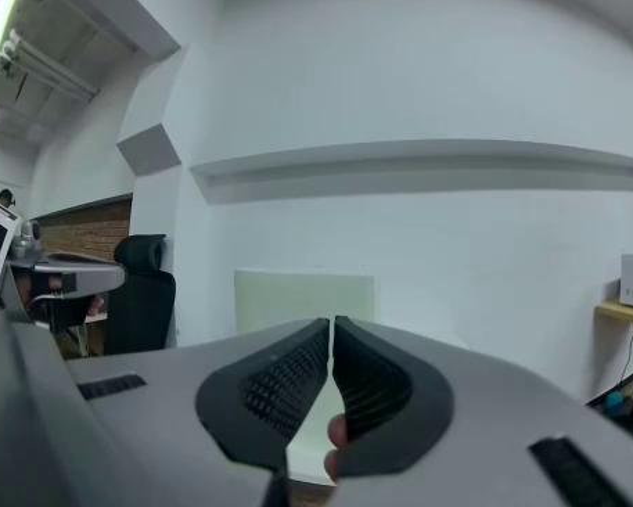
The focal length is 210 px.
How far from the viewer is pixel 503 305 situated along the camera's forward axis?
683 millimetres

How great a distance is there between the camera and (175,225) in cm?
82.3

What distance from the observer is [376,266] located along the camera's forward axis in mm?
809

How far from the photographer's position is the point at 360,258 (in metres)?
0.822

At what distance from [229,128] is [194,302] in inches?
31.72

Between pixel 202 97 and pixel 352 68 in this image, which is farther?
pixel 202 97

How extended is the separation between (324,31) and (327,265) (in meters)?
1.130

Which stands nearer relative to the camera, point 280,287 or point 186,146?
point 280,287

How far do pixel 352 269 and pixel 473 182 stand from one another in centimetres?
63.2

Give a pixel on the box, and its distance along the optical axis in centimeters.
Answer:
(304,292), 30.2 centimeters

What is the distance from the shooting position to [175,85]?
0.676 metres

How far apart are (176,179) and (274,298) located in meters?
0.854

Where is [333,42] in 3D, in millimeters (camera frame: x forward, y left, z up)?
(663, -52, 960)

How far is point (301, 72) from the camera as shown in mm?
699

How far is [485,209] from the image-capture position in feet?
2.265

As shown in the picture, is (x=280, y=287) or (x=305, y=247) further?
(x=305, y=247)

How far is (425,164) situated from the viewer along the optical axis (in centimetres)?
74.4

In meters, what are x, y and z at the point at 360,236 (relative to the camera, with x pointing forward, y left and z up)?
(0.820, -0.177, 0.067)
